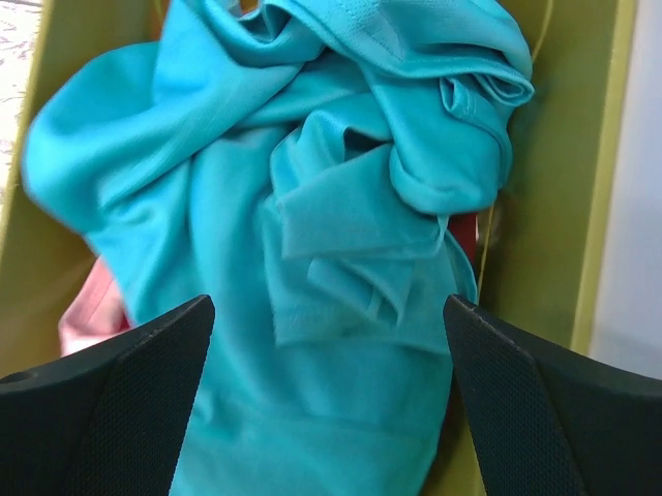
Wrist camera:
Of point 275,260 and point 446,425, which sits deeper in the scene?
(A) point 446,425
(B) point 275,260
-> (A) point 446,425
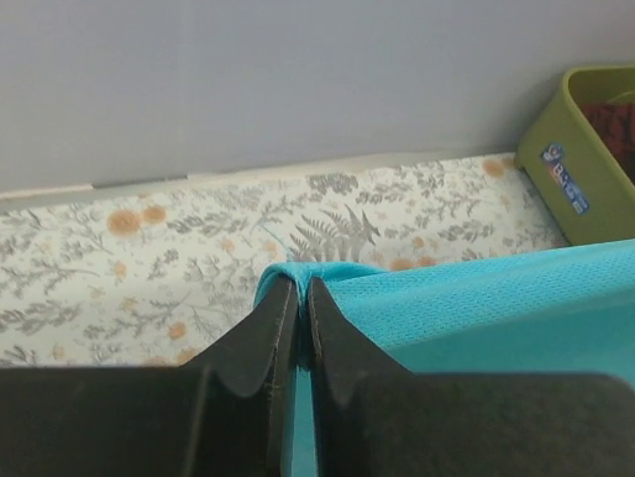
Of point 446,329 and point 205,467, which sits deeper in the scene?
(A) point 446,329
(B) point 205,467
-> (A) point 446,329
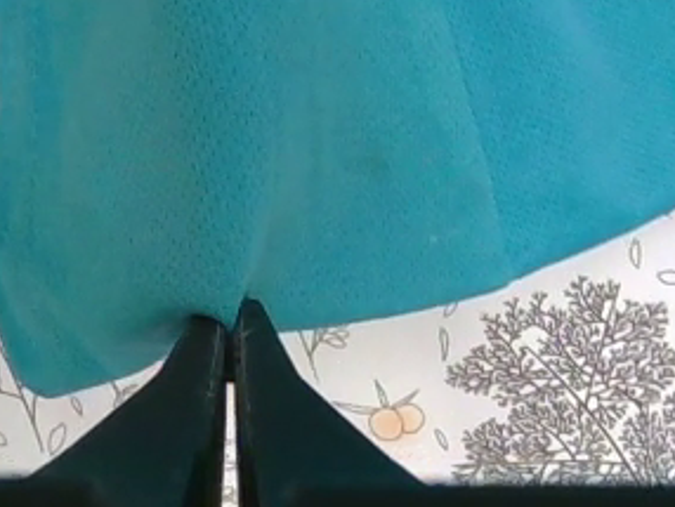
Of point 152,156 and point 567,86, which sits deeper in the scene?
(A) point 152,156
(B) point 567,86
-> (B) point 567,86
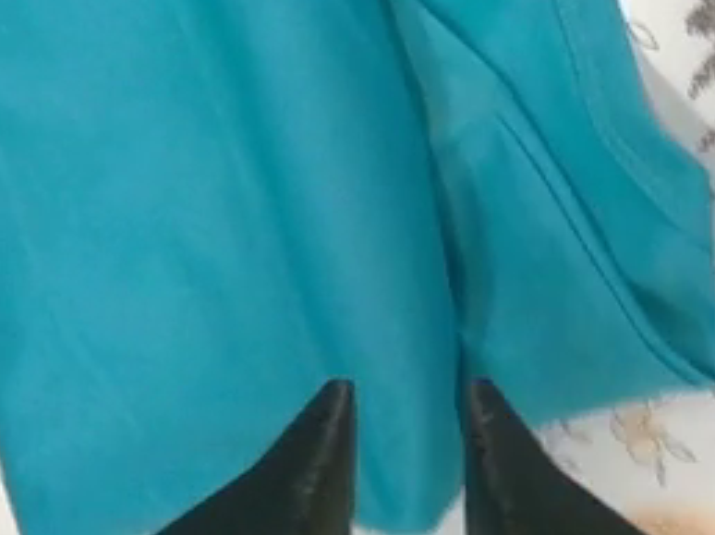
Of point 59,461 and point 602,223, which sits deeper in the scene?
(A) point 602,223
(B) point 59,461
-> (B) point 59,461
